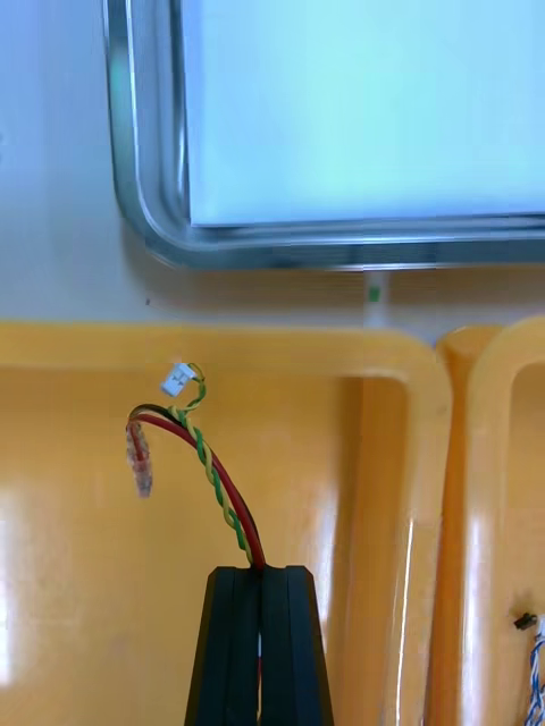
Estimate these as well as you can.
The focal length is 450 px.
I want to know how far point (231, 302) is from the camera.

221 mm

I want to know how far point (355, 492) is from the camera.

227 mm

I want to know how far point (143, 666) is from the camera.

245 mm

